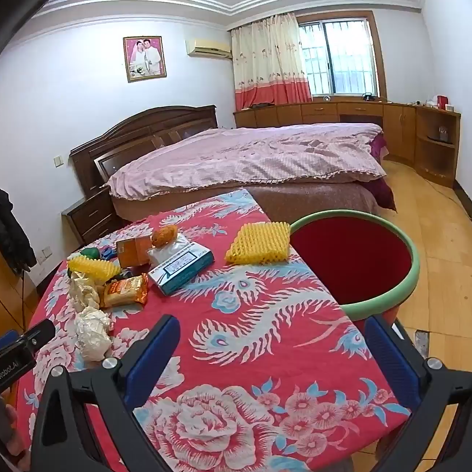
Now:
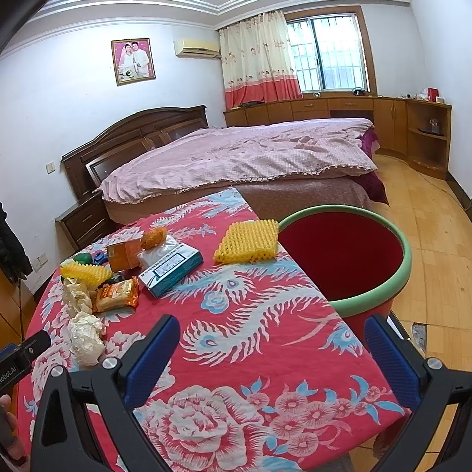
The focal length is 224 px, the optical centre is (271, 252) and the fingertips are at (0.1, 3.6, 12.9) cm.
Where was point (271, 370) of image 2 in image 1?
[282, 371]
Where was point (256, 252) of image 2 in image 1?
[268, 253]
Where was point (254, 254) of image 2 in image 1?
[265, 255]
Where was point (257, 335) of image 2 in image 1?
[268, 336]
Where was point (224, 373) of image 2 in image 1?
[235, 373]
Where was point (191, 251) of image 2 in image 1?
[202, 250]
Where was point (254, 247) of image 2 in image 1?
[266, 248]
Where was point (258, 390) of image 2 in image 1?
[269, 391]
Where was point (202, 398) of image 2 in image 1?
[212, 398]
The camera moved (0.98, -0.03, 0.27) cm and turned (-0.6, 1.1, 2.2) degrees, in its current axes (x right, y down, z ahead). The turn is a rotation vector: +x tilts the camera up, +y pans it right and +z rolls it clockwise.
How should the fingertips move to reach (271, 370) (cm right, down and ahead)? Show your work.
In image 1: (282, 371)
Lens distortion: too large to triangulate
Estimated depth ≈ 17.0 cm
Right of the camera ≈ 0.1 cm
Down from the camera ≈ 10.0 cm
Offset = (right, down, depth) - fingertips = (0.1, 10.0, 17.0) - (0.1, 3.6, 12.9) = (0.0, 6.4, 4.1) cm
Between the fingers? no
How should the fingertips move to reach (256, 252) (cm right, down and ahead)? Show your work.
In image 1: (268, 253)
Lens distortion: small
With the camera's turn undone = (268, 253) rotated by (0.6, -1.1, -2.2) degrees = (264, 251)
Shift in x = 264 - 256 = 8 px, too small to triangulate
Estimated depth ≈ 28.7 cm
Right of the camera = (x - centre x) * depth / focal length = (256 - 271) * 28.7 / 224 = -1.9 cm
Down from the camera = (y - centre y) * depth / focal length = (252 - 252) * 28.7 / 224 = 0.0 cm
Offset = (right, down, depth) - fingertips = (-1.9, 0.0, 28.7) - (0.1, 3.6, 12.9) = (-2.0, -3.6, 15.8) cm
Between the fingers? no
